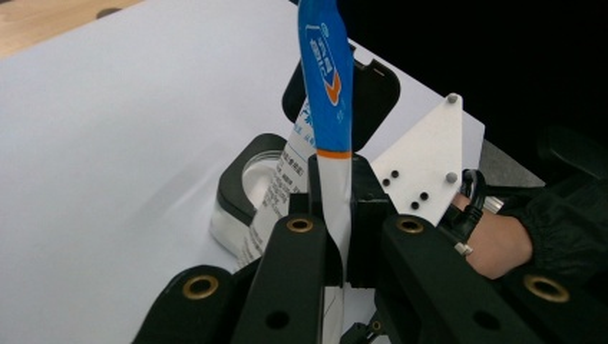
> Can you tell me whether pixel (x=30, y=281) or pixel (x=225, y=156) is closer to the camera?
Should be pixel (x=30, y=281).
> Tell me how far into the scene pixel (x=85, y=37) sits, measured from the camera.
It's roughly 33.8 cm from the lens.
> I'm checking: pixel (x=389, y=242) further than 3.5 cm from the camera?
Yes
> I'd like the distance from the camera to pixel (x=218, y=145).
Pixel (x=218, y=145) sits about 32.1 cm away.
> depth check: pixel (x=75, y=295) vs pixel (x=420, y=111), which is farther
Pixel (x=420, y=111) is the farther one.
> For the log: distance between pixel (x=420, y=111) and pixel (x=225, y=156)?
My estimate is 31.1 cm.
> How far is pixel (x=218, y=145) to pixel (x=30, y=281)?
I'd say 18.0 cm.
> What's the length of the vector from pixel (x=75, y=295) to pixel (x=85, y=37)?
About 27.6 cm apart.
